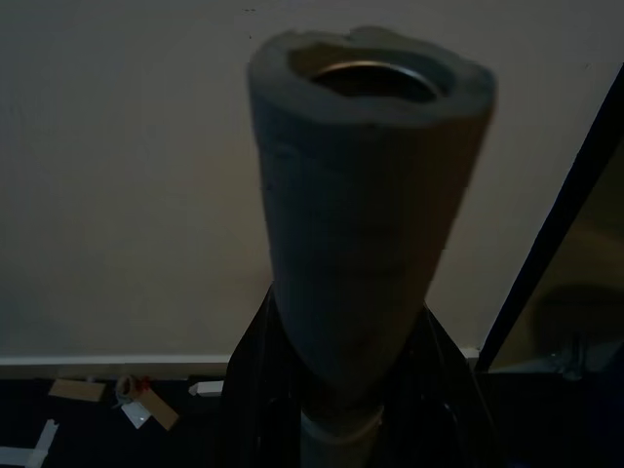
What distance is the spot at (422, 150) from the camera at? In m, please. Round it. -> 0.06 m.
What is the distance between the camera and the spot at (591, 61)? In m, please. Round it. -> 0.29 m.
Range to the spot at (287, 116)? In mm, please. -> 61 mm.
